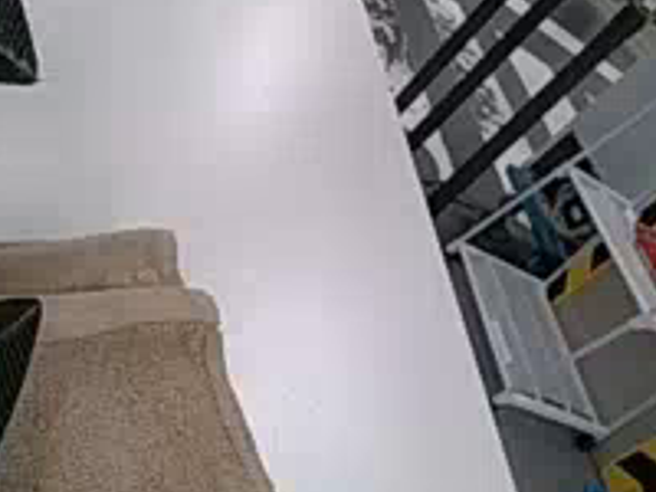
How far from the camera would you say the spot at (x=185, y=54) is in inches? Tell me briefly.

18.3 in from the camera.

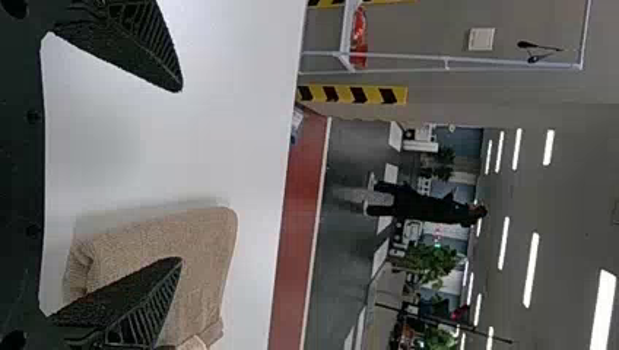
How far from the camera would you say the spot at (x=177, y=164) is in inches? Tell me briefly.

12.3 in from the camera.

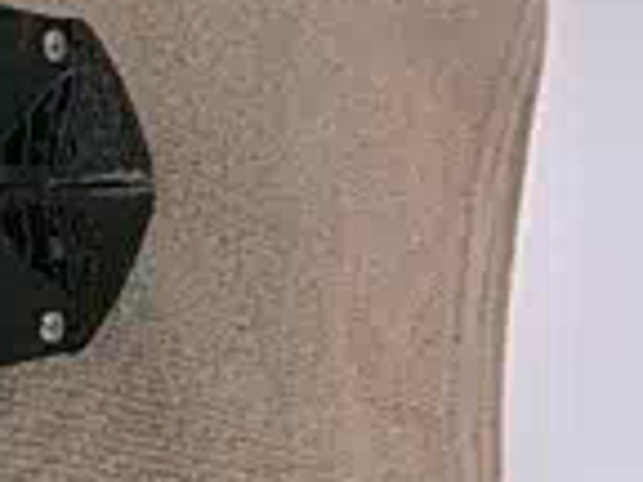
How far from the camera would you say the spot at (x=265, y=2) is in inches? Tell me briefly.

10.3 in from the camera.

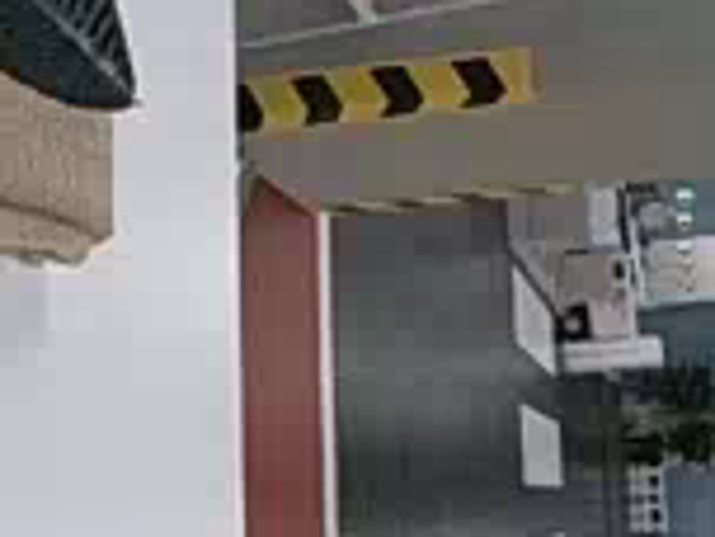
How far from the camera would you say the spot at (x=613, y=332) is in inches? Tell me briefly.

339.0 in from the camera.

